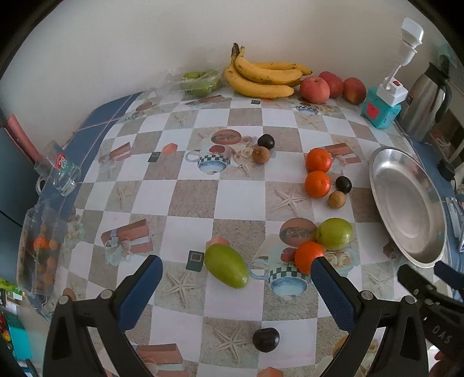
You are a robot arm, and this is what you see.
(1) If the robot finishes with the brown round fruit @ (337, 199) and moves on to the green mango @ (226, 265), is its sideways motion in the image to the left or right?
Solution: Left.
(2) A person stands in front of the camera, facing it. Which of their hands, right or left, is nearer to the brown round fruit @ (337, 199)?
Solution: Left.
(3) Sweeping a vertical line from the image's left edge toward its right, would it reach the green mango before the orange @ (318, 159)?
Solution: Yes.
